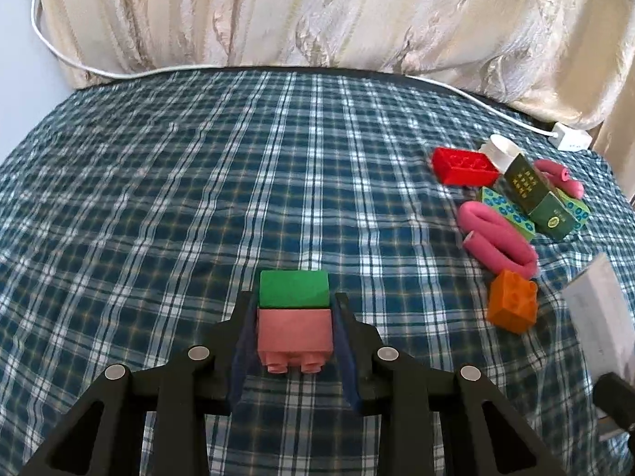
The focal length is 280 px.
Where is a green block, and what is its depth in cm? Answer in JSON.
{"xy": [281, 288], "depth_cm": 10.7}
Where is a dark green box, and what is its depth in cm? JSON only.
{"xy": [531, 191], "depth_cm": 17.7}
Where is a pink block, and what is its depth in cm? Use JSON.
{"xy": [291, 336], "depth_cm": 9.4}
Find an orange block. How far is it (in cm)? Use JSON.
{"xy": [513, 296], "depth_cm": 13.2}
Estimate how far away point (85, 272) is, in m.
0.158
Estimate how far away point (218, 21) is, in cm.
35.7
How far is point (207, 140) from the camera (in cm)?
26.0
